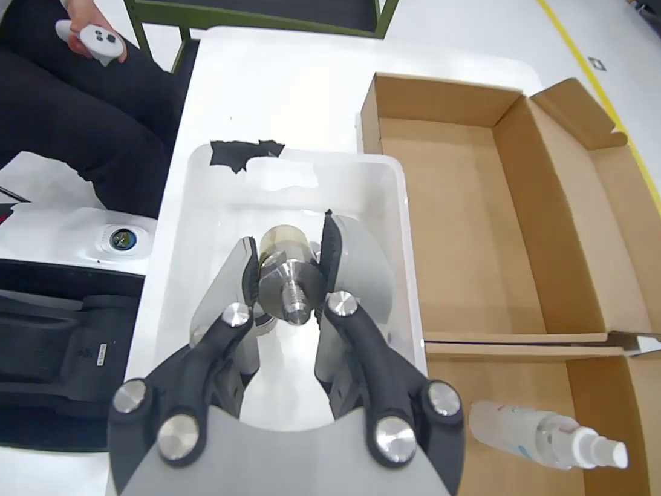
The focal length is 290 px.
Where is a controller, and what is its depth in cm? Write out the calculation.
Location: (104, 45)
Endpoints: (60, 20), (119, 56)
Apparent span = sqrt((119 - 60)^2 + (56 - 20)^2) = 69 px
True span ≈ 11.9 cm
Distance = focal length * true span / apparent span = 290 * 11.9 / 69 = 50.0 cm
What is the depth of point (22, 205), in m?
0.575
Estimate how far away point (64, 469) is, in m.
0.422
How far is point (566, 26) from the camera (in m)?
1.716
